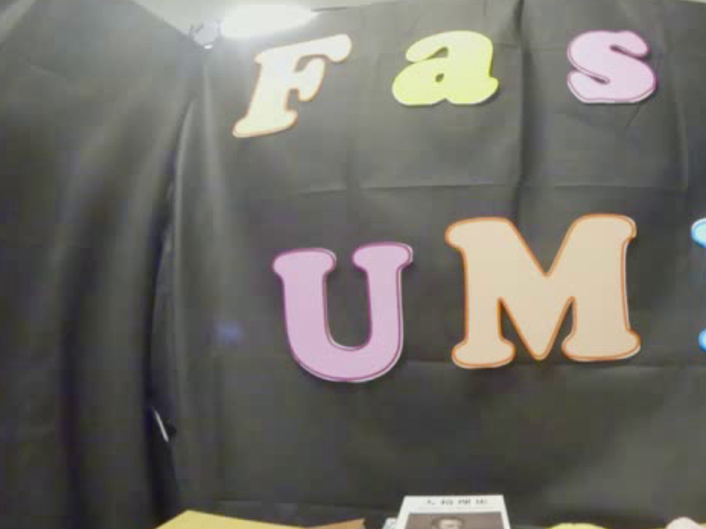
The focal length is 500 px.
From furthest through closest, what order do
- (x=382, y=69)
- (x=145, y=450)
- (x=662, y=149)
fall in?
1. (x=382, y=69)
2. (x=145, y=450)
3. (x=662, y=149)

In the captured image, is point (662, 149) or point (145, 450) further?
point (145, 450)

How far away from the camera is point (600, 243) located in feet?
2.996

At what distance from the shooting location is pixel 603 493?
78.3cm

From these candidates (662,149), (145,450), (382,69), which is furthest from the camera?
(382,69)

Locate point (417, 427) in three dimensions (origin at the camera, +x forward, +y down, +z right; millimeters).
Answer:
(992, 391, 124)

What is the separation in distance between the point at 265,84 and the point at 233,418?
1007 mm

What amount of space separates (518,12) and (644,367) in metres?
1.082

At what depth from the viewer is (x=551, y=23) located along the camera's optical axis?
3.604 ft

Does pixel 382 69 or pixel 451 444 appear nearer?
pixel 451 444

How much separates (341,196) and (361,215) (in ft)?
0.252

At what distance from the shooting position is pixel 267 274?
119.5cm

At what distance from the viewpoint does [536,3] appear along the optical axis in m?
1.133

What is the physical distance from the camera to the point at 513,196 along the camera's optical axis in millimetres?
1004

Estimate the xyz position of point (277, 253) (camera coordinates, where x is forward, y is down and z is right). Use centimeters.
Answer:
(118.6, -3.5, -18.1)

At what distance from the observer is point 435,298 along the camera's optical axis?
1.017 m

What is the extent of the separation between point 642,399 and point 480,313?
0.384m

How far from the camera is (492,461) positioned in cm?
91.0

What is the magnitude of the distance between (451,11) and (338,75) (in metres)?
0.362

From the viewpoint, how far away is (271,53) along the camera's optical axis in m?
1.380

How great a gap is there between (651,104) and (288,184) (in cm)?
87.7

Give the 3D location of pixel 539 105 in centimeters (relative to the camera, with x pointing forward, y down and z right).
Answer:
(104.0, -43.2, 38.8)

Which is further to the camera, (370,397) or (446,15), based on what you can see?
(446,15)
